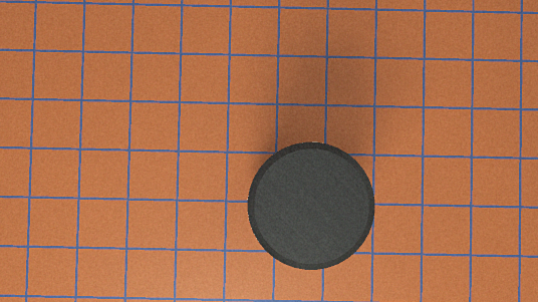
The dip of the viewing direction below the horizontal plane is 89°.
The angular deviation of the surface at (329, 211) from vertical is 90°.
